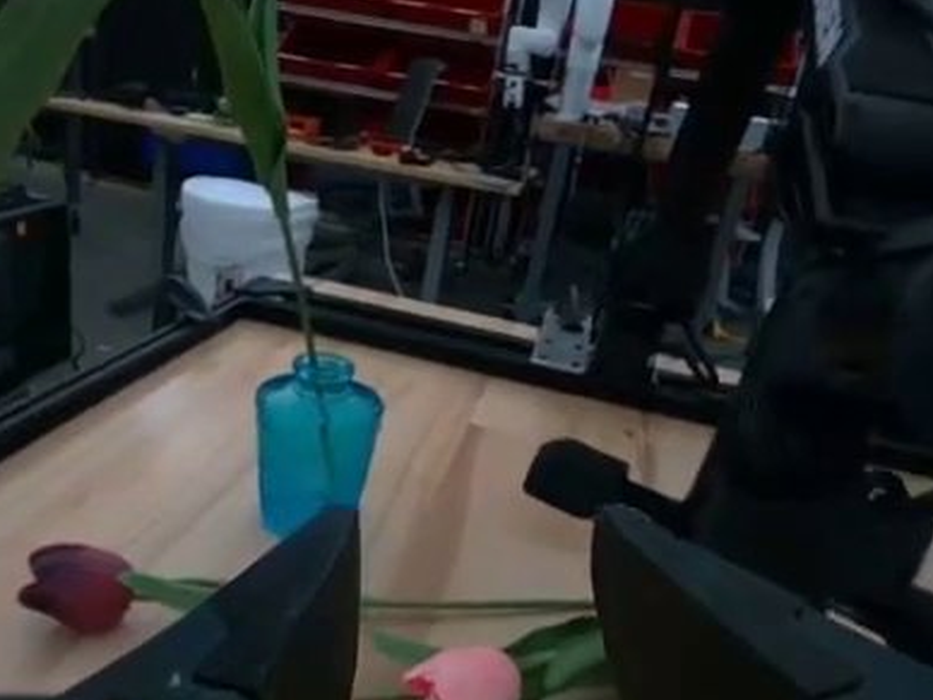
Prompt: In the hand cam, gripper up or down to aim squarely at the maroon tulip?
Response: Down

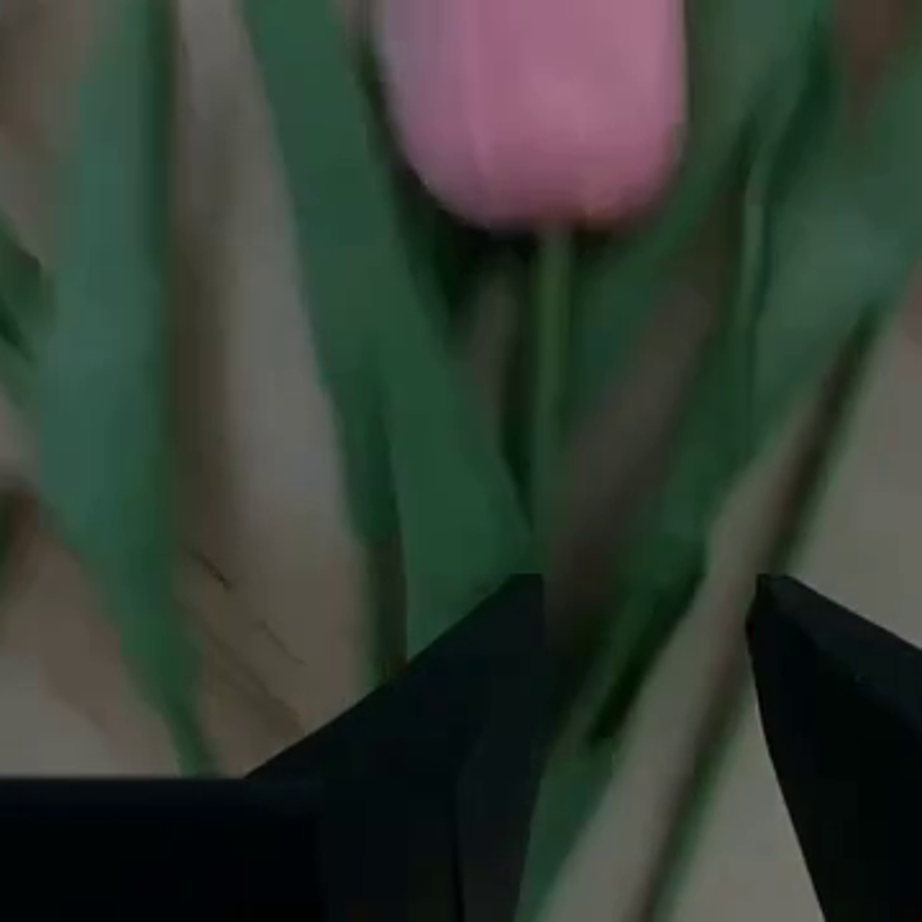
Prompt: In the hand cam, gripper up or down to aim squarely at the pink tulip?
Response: Up

